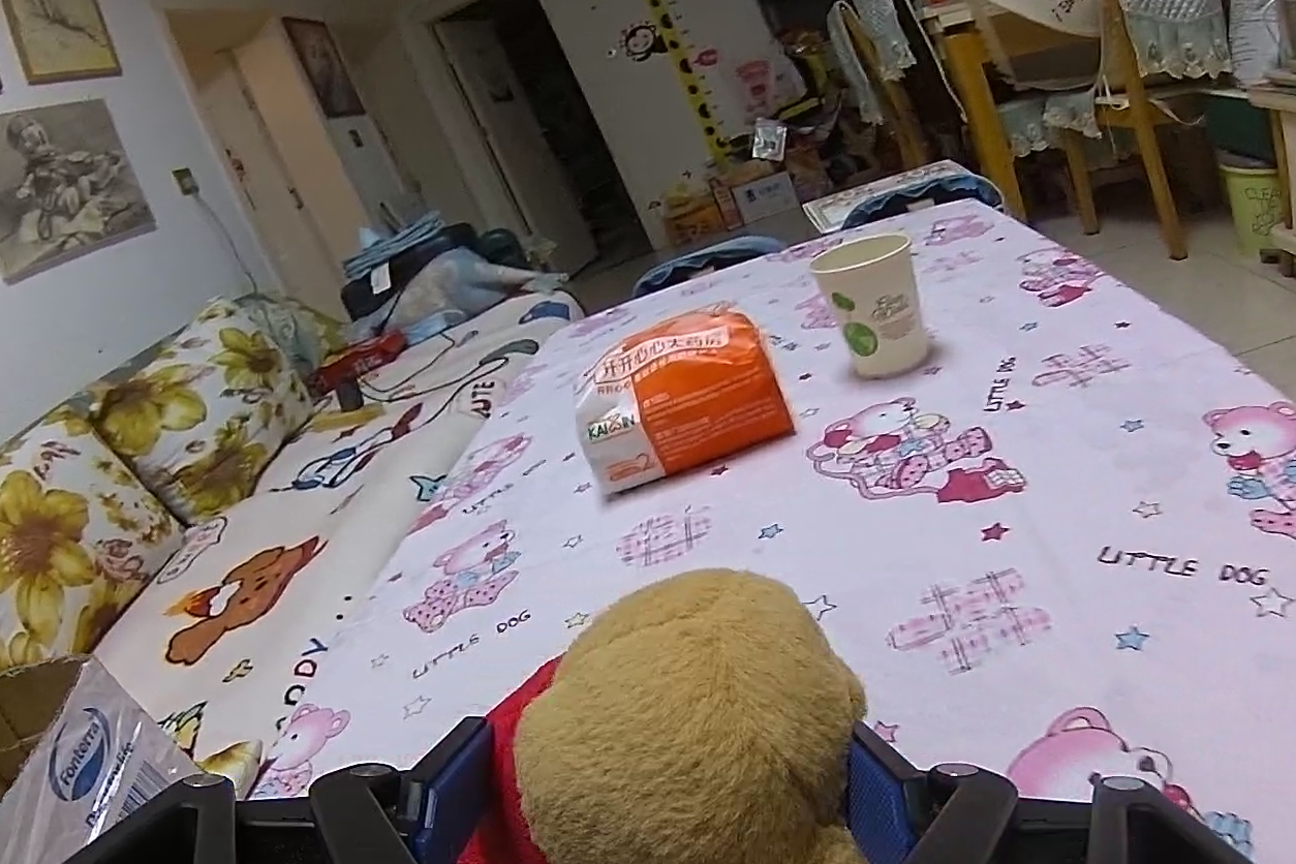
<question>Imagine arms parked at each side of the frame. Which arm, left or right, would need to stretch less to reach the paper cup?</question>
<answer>right</answer>
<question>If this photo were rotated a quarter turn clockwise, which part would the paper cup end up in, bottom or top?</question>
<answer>bottom</answer>
